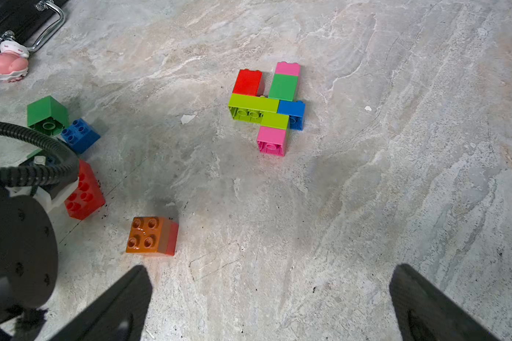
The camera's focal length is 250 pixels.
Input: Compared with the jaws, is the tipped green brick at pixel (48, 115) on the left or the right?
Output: Left for the tipped green brick at pixel (48, 115).
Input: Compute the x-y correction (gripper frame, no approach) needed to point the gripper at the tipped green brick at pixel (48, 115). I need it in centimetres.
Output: To center the tipped green brick at pixel (48, 115) on the tool axis, the gripper moves 30.0 cm left and 3.7 cm down.
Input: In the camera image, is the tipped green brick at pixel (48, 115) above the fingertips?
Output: Yes.
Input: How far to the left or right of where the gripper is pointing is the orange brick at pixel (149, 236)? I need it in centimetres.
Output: Roughly 11.3 cm left for the orange brick at pixel (149, 236).
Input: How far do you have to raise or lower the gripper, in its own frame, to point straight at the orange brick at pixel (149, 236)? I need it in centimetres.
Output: In the gripper frame, the vertical correction needed to align with the orange brick at pixel (149, 236) is 9.8 cm down.
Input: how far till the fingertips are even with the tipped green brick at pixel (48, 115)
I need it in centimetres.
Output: 25.1 cm forward.
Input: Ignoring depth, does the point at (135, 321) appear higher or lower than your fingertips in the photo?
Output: The point at (135, 321) is lower in the photo.
